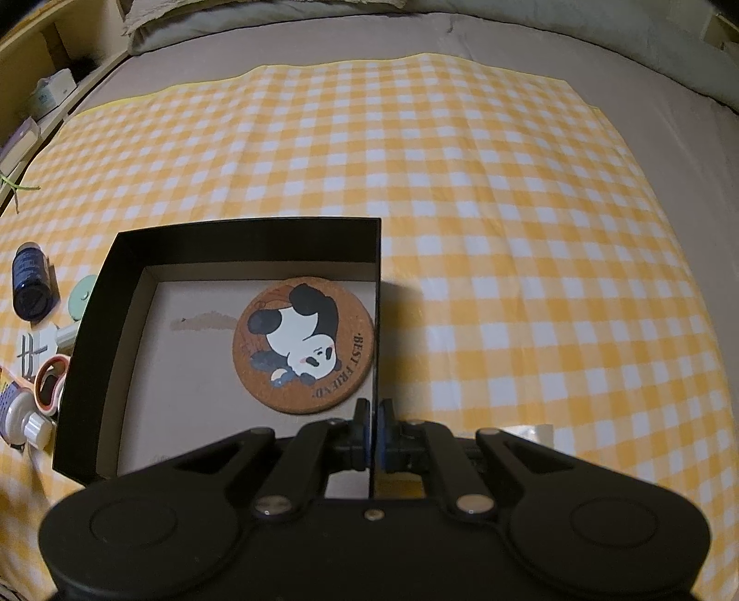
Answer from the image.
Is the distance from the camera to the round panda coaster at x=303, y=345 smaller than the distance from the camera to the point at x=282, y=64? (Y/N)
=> Y
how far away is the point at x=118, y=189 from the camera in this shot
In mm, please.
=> Around 318 millimetres.
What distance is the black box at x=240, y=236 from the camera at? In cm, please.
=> It's about 21.2 centimetres away.
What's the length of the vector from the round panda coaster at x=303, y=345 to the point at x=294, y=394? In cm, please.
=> About 3.4 centimetres.
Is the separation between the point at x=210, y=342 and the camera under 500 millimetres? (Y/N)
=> Y
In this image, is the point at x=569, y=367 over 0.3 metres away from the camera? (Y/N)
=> N
